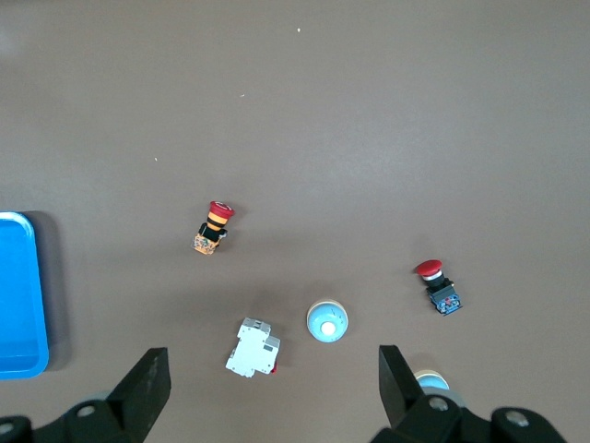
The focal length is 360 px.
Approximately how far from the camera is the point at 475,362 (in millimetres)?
562

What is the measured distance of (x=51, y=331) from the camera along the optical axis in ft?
1.92

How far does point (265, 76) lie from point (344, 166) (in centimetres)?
18.2

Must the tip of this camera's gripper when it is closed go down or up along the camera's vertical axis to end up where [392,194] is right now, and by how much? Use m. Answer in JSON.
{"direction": "up", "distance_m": 0.104}

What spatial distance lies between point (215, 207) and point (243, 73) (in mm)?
208

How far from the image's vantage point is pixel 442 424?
0.10m

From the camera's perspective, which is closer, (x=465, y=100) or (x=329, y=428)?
(x=465, y=100)

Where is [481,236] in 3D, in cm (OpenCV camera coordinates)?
(28.4, 2.1, 54.5)

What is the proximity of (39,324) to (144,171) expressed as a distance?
289 millimetres

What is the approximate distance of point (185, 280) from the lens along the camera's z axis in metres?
0.57

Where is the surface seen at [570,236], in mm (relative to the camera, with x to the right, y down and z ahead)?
(417, 21, 539)

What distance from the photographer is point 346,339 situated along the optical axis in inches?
22.33

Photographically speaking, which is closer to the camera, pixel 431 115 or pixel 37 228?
pixel 431 115

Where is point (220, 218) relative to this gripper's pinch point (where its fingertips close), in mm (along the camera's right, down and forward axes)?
(-102, -67, 365)

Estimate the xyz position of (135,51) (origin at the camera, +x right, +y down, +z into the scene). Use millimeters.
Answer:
(-247, -263, 543)

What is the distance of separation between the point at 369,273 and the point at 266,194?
201 mm

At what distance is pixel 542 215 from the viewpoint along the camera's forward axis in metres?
0.54

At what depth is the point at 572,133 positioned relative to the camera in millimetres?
527

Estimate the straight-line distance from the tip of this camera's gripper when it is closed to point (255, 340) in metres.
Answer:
0.39

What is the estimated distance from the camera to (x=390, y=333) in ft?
1.85

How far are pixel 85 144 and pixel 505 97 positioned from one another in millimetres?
648

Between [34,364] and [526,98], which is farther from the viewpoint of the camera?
[34,364]

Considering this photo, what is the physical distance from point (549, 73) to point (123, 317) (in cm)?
75.7

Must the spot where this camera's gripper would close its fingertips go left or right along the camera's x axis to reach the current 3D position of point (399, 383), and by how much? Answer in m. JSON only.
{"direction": "right", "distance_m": 0.045}

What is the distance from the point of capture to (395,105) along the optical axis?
1.755ft
